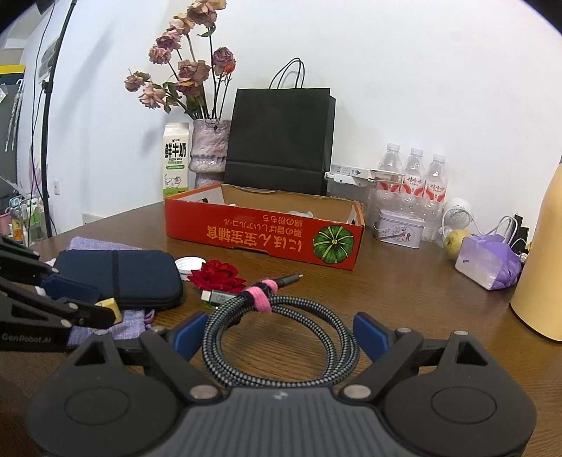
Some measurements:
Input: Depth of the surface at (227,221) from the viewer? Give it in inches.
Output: 15.3
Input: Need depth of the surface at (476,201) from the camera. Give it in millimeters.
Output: 543
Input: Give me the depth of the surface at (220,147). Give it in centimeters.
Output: 62.1
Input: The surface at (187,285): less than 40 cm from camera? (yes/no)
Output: Yes.
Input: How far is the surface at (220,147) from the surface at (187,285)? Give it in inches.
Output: 18.0
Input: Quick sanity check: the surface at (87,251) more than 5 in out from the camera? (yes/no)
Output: Yes.
